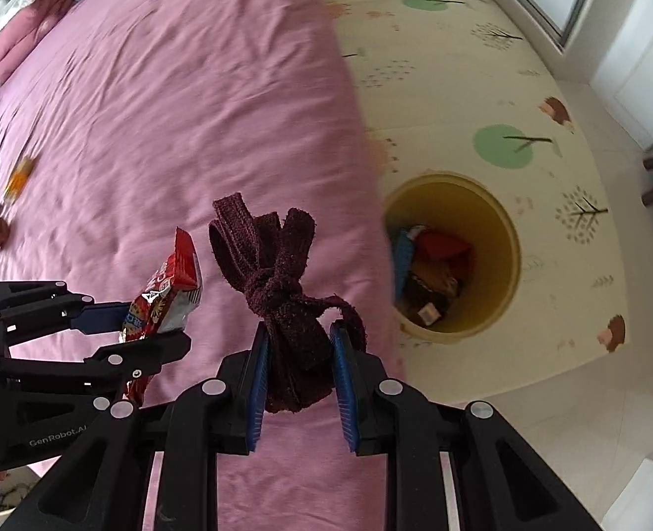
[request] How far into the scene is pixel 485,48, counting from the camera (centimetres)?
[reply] About 82.1 centimetres.
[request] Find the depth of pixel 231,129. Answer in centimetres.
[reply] About 29.2 centimetres.
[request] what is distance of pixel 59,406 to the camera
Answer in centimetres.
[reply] About 7.1 centimetres.
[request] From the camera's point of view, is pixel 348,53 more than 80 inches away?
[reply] Nope.
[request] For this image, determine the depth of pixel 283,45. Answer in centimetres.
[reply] About 30.9 centimetres.
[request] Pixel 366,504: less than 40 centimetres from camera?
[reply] Yep.
